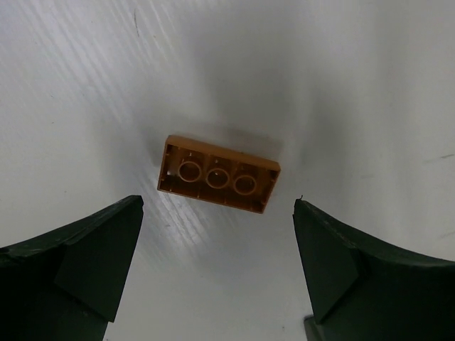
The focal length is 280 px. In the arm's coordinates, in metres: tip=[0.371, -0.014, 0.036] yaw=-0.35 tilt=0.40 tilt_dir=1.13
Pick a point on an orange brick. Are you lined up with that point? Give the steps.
Orange brick: pixel (217, 175)
Going straight down, the gripper lands at: (216, 189)
Offset right in the image ≈ 0.001 m
Offset up in the image ≈ 0.009 m
Image right, in the arm's axes = (cos(yaw), sin(yaw)) = (cos(-0.35), sin(-0.35)) = (0.939, -0.343)
Image up, in the arm's axes = (-sin(yaw), cos(yaw)) = (0.343, 0.939)
Move = offset right * image right + offset up * image up = 0.001 * (0.939, -0.343) + 0.009 * (0.343, 0.939) = (0.004, 0.008) m
Goal = tip + move = (0.371, -0.014) + (0.004, 0.008) = (0.375, -0.006) m
Length of the move = sqrt(0.004^2 + 0.008^2) = 0.009 m
Lined up (within 0.02 m)? 0.009 < 0.02, so yes
